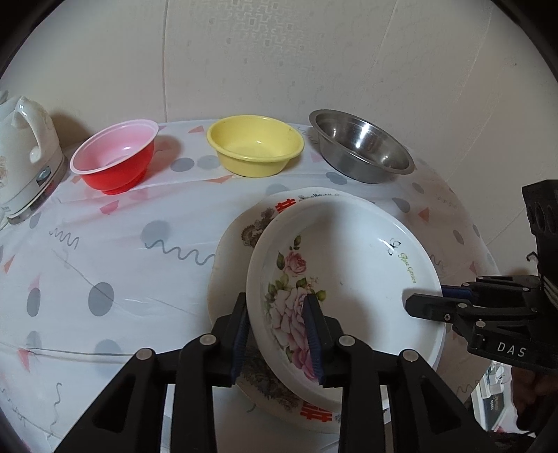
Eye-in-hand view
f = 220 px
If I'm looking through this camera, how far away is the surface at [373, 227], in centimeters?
I'd estimate 16.9 cm.
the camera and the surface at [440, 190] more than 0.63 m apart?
No.
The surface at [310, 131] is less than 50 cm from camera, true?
Yes.
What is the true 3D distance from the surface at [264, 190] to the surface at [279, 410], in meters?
I get 0.207 m.
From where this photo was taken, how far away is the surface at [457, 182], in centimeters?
Around 75.4 cm.
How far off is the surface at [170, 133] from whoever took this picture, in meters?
Depth: 0.276 m.
